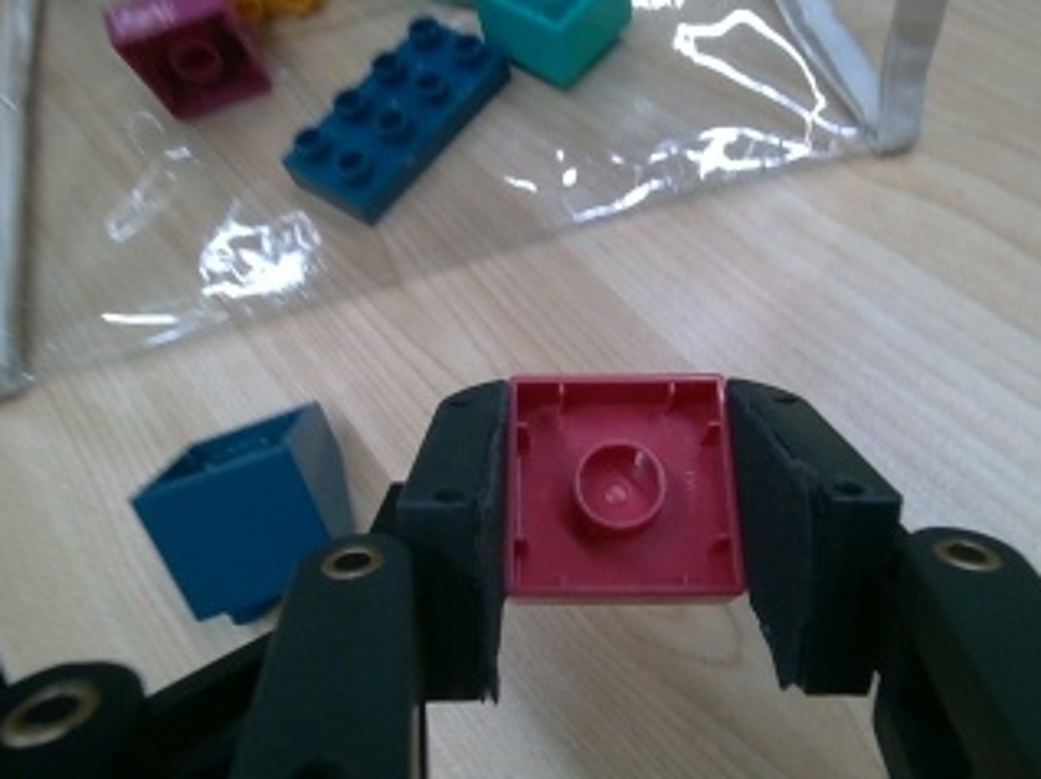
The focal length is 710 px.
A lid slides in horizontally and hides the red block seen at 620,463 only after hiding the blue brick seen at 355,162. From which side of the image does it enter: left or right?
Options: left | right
left

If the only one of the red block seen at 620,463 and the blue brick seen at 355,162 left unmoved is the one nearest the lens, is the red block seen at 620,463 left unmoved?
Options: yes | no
yes

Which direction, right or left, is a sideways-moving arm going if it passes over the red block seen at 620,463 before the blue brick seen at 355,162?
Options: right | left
left

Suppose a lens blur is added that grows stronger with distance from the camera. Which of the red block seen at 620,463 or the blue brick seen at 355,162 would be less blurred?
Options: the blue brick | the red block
the red block

